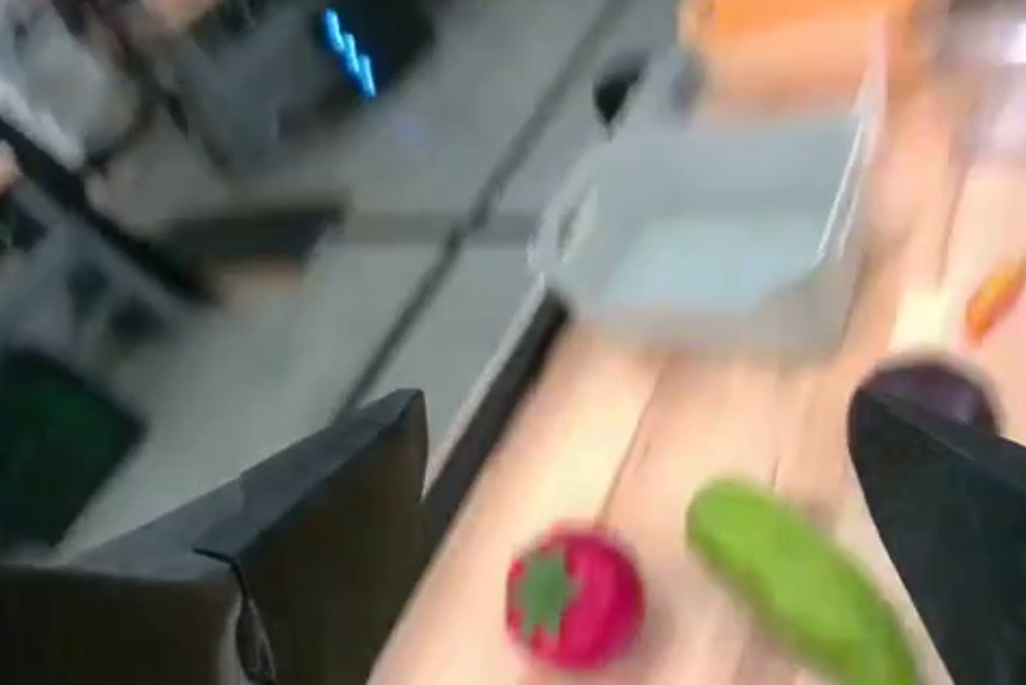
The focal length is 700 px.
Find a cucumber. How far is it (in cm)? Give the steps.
Pixel: (811, 595)
Edge pixels: (766, 628), (843, 552)
Span in the image = √((843 - 766)² + (628 - 552)²) = 108 px
Real span ≈ 4.7 cm
Distance = focal length × real span / span in the image = 700 × 4.7 / 108 = 30.5 cm
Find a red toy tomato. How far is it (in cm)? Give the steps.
Pixel: (575, 588)
Edge pixels: (524, 641), (629, 559)
Span in the image = √((629 - 524)² + (641 - 559)²) = 133 px
Real span ≈ 6.1 cm
Distance = focal length × real span / span in the image = 700 × 6.1 / 133 = 32.1 cm
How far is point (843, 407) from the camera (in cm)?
38.2
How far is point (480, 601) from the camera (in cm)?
40.1
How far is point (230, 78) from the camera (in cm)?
306.9
